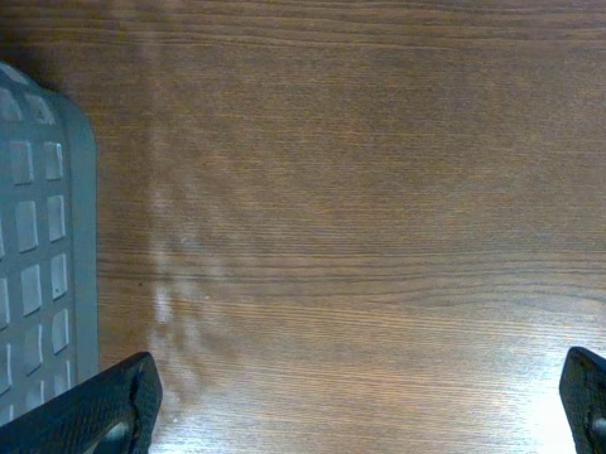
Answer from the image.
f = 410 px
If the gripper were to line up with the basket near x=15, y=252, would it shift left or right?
left
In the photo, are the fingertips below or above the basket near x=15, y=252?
below
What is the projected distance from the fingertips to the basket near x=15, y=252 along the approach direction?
122 mm
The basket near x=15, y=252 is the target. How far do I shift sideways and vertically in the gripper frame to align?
left 190 mm, then down 38 mm
